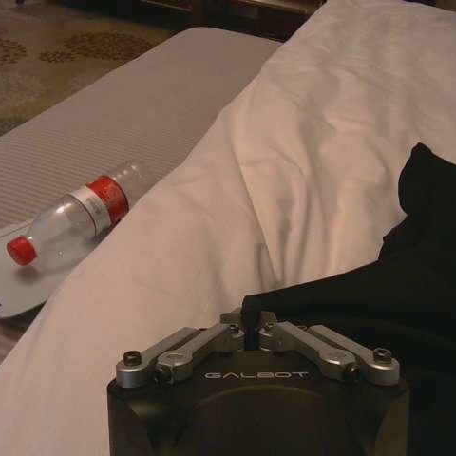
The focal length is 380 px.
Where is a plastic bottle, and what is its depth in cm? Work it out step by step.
Pixel: (81, 216)
Opposite edges: (30, 263), (139, 162)
Span in the image = √((139 − 30)² + (263 − 162)²) = 149 px
Real span ≈ 20.0 cm
Depth = focal length × real span / span in the image = 380 × 20.0 / 149 = 51.0 cm
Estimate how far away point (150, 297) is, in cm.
21.6
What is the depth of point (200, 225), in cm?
27.4
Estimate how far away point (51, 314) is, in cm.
21.1
